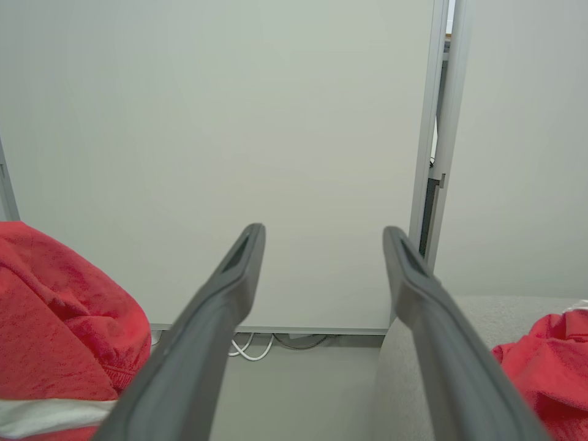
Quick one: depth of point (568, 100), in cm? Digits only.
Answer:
54.8
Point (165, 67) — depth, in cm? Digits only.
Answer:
64.0
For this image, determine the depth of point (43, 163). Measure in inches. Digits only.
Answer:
29.1
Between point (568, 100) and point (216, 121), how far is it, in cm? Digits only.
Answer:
74.4
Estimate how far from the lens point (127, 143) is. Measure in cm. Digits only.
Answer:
70.1
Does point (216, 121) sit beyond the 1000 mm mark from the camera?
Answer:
nope
